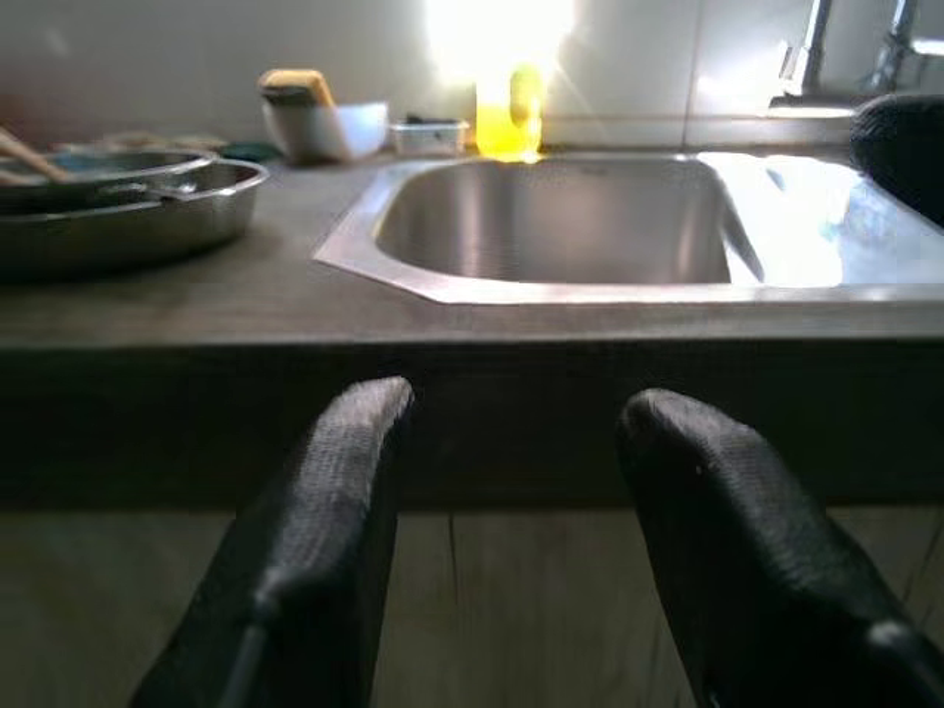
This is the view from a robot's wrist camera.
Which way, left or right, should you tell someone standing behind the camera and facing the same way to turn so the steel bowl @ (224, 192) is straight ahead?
Left

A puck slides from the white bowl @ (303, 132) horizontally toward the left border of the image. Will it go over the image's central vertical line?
No

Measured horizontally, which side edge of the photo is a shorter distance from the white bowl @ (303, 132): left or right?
Left

